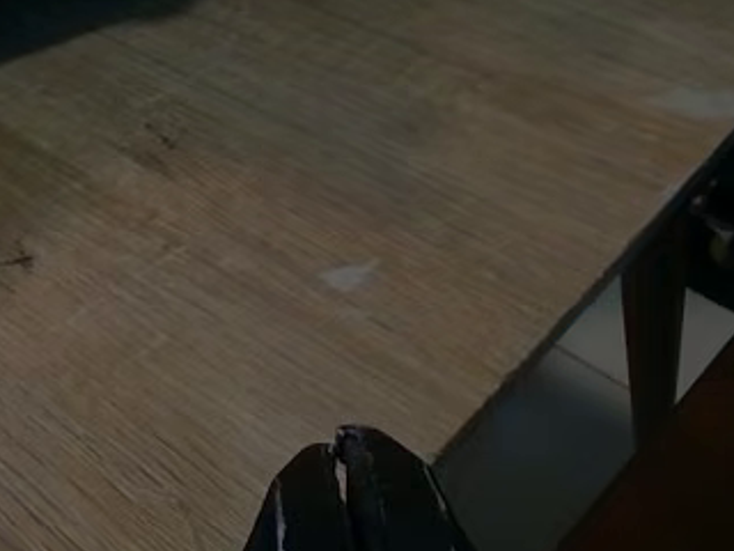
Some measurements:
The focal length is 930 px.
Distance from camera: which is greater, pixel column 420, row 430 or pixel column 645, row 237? pixel column 645, row 237
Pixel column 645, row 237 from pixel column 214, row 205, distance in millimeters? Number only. 111
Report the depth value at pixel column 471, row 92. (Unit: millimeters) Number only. 287
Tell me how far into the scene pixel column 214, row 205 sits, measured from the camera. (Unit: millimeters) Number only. 241
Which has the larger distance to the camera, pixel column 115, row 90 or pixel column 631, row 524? pixel column 115, row 90
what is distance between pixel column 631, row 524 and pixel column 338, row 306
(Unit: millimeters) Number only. 77
